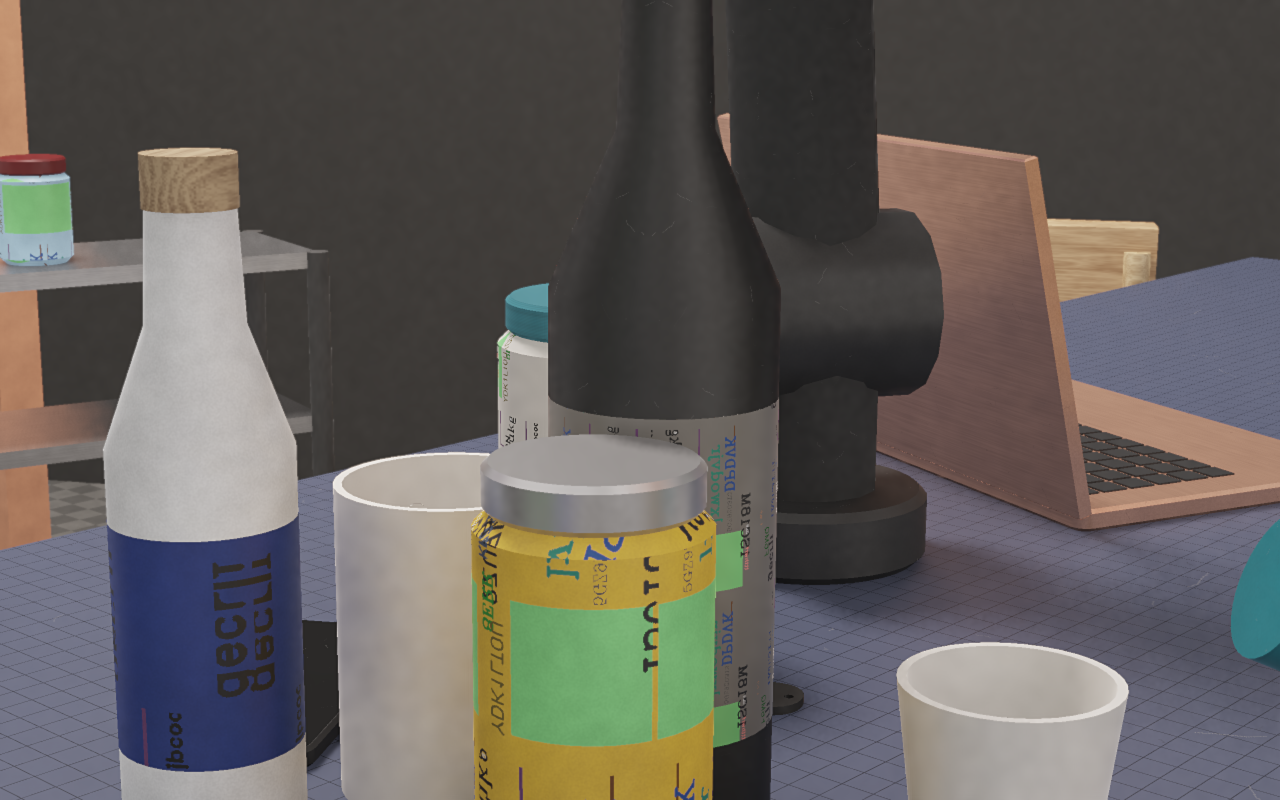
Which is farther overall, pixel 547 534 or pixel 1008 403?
pixel 1008 403

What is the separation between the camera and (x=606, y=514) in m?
0.555

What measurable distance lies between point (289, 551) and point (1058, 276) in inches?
63.17

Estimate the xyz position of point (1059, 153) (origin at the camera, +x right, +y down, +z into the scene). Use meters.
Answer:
(0.787, -0.463, 3.730)

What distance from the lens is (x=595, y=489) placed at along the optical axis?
554mm

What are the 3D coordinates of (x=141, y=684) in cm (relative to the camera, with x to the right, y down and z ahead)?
(-15.6, 8.9, 62.2)

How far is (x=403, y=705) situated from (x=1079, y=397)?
74.3 centimetres

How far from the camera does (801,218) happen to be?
0.939 meters

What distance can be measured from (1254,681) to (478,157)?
3.278 metres

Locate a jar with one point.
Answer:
[593,621]

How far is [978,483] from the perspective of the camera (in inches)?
43.82

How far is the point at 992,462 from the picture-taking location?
109.2cm

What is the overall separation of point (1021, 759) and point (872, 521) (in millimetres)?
387

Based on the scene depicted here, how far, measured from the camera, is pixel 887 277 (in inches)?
37.00

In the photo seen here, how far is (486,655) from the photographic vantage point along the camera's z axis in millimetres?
578

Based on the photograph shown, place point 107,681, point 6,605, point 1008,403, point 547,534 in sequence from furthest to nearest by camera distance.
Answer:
point 1008,403, point 6,605, point 107,681, point 547,534

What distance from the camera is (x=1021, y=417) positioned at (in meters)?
1.051

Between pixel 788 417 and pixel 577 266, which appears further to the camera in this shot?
pixel 788 417
